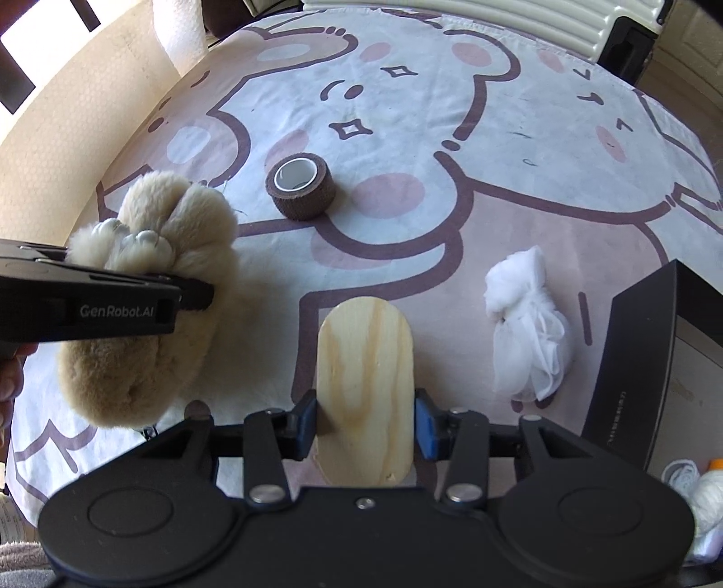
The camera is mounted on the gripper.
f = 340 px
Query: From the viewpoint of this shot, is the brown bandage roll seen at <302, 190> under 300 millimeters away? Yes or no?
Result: yes
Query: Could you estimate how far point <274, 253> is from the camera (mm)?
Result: about 189 millimeters
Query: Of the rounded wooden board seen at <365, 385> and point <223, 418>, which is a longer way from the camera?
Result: point <223, 418>
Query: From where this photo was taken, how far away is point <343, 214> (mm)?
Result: about 205 millimeters
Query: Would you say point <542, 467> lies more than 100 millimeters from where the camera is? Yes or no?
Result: no
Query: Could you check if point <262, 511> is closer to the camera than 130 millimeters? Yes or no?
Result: yes
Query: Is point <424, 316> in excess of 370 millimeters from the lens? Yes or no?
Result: no
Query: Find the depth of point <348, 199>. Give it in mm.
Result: about 209 millimeters
